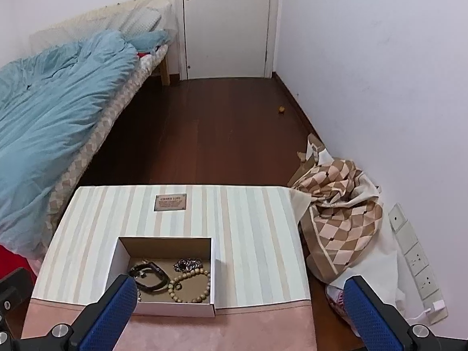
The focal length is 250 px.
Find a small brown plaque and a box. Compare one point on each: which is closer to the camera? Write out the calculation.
Small brown plaque: at (166, 202), depth ≈ 55.7 cm
Box: at (132, 249), depth ≈ 43.4 cm
Comparison: 43.4 < 55.7
Answer: box
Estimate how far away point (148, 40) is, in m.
1.494
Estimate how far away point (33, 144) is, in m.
0.497
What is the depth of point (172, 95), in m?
1.987
